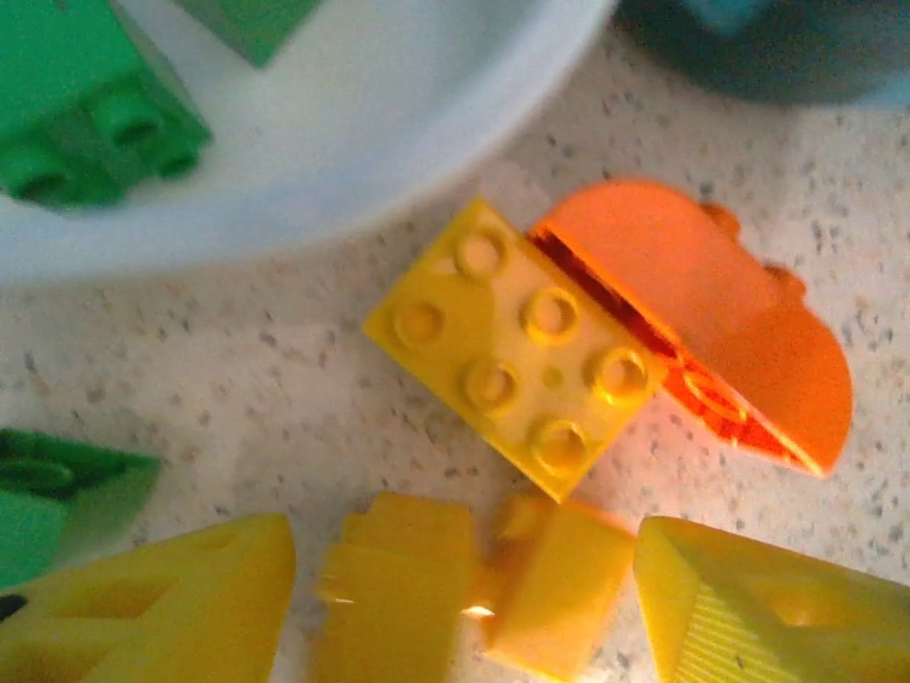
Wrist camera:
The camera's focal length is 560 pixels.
Turned upside down by a half turn, would the image show the green brick at (100, 117) in its right half? yes
Sweeping the green brick at (100, 117) closer to the yellow brick at (485, 320): fingers go on which side of the green brick at (100, 117), left or right, in the camera view? left
In pixel coordinates where y counts downward from the top row, which of the green brick at (100, 117) or the yellow brick at (485, 320) has the smaller y value? the green brick
